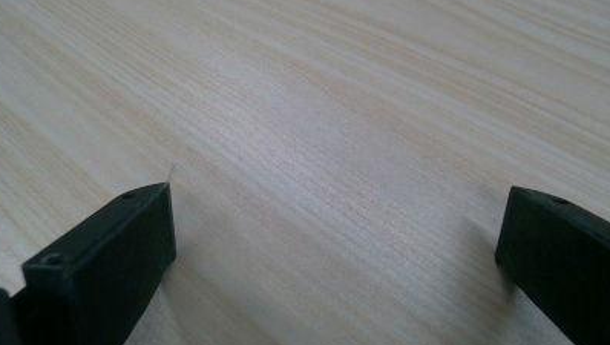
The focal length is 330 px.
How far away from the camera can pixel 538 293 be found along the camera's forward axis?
0.07 m

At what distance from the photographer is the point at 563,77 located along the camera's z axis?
5.05 inches

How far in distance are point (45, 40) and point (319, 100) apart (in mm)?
117

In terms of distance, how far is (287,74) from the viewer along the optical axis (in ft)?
0.42

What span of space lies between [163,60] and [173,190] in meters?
0.06

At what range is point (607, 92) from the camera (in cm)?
12.5

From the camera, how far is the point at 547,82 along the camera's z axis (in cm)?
12.7

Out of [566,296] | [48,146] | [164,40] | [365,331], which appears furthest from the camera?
[164,40]

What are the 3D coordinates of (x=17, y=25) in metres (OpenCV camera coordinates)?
(-0.122, -0.063, 0.139)

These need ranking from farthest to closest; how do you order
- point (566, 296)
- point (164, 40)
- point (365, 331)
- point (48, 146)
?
point (164, 40), point (48, 146), point (365, 331), point (566, 296)

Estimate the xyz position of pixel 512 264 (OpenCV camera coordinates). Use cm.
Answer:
(5.2, 2.3, 8.3)

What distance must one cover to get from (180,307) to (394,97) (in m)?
0.10

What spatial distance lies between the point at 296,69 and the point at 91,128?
77 millimetres

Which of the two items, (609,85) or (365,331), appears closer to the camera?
(365,331)

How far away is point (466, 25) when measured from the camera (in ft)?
0.46

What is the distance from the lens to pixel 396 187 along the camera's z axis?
10.7cm

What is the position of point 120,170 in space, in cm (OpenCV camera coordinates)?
(-6.1, -0.1, 10.9)

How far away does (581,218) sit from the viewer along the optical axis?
0.07 metres

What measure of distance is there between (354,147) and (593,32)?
11.8cm

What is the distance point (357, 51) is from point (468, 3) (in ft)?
0.19

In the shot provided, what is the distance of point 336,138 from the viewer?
0.12 meters

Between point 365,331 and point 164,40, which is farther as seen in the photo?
point 164,40

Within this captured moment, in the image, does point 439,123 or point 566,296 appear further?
point 439,123
